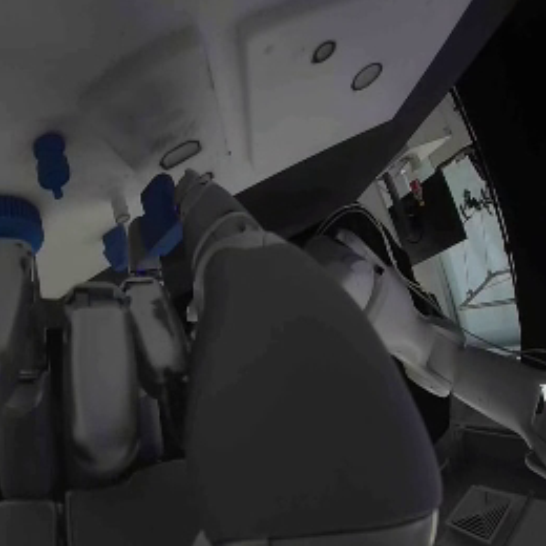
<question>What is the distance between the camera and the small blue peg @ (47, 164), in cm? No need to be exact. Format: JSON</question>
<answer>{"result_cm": 9}</answer>
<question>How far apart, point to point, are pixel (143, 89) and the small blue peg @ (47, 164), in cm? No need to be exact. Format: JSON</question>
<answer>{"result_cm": 5}</answer>
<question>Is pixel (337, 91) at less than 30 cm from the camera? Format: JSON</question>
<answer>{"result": true}</answer>
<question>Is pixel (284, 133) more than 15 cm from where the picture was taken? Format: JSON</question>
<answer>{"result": true}</answer>
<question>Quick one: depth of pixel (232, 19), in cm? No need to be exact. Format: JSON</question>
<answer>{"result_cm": 9}</answer>
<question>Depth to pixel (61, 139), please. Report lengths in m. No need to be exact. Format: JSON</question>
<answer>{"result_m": 0.09}</answer>
